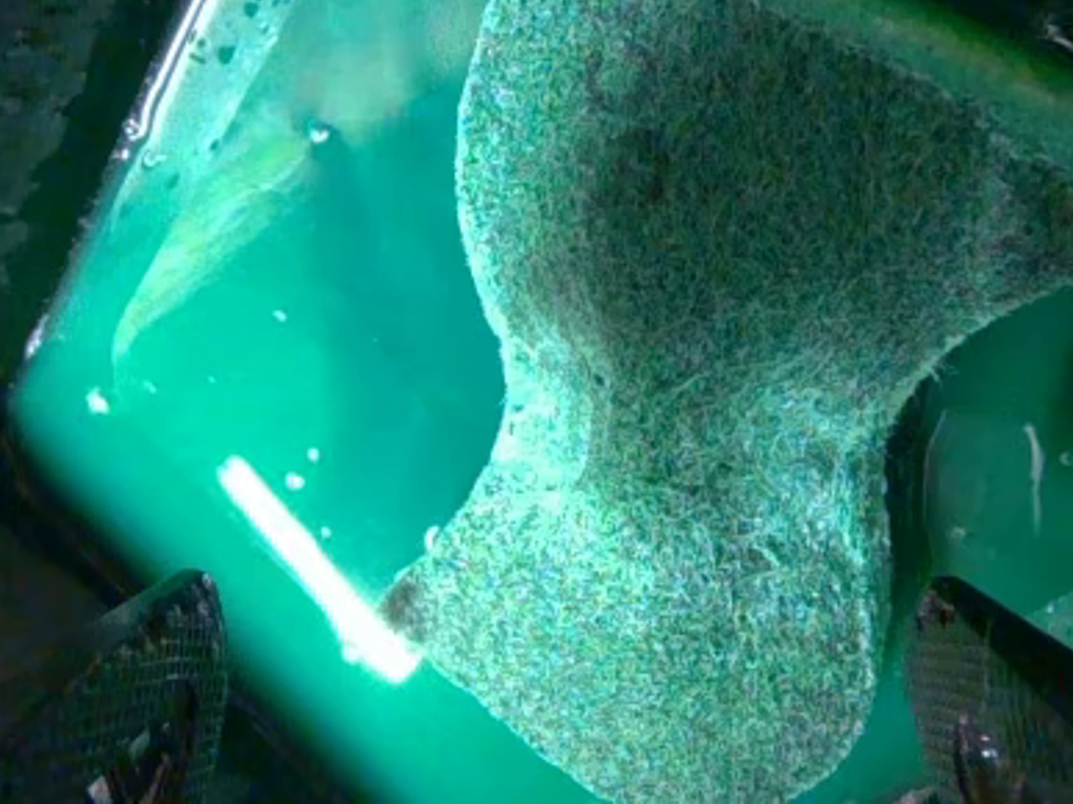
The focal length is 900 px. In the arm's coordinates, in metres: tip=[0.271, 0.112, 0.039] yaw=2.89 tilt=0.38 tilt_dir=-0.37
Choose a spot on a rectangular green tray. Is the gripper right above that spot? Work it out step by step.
Rectangular green tray: pixel (325, 223)
Going straight down, the gripper lands at: (623, 510)
Gap right in the picture ≈ -0.062 m
Gap up in the picture ≈ 0.021 m
Picture right, in the arm's axes = (cos(yaw), sin(yaw)) = (cos(2.89), sin(2.89)) = (-0.969, 0.249)
Picture up, in the arm's axes = (-sin(yaw), cos(yaw)) = (-0.249, -0.969)
Move = gap right × picture right + gap up × picture up = -0.062 × (-0.969, 0.249) + 0.021 × (-0.249, -0.969) = (0.055, -0.036) m
New position = tip + move = (0.271, 0.112) + (0.055, -0.036) = (0.326, 0.076) m
Distance to move = √(0.055² + (-0.036)²) = 0.066 m
Lined up (within 0.02 m)? 0.066 ≥ 0.02, so no
